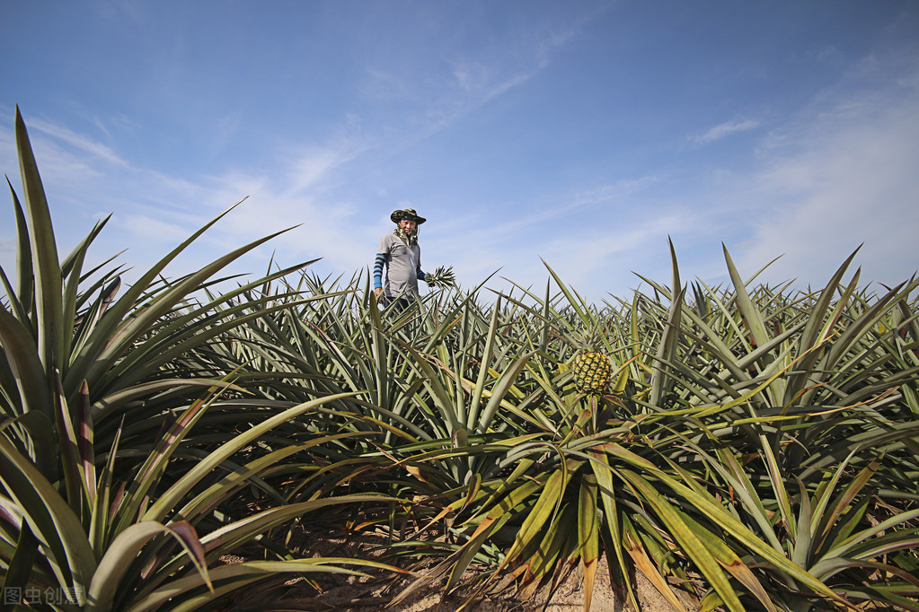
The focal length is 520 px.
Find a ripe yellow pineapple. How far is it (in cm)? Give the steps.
Position in the image: (591, 364)
Edge pixels: (587, 330), (595, 395)
Apparent span = sqrt((595 - 587)**2 + (395 - 330)**2) = 65 px
Actual span ~ 19.4 cm
Depth = focal length * actual span / apparent span = 520 * 19.4 / 65 = 155.2 cm
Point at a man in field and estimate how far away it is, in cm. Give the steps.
Position in the image: (400, 260)
Edge pixels: (396, 309), (406, 208)
Apparent span = sqrt((406 - 396)**2 + (309 - 208)**2) = 101 px
Actual span ~ 90.7 cm
Depth = focal length * actual span / apparent span = 520 * 90.7 / 101 = 467.0 cm
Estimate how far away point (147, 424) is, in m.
1.454
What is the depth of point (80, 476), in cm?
122.8
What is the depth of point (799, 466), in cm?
155.5
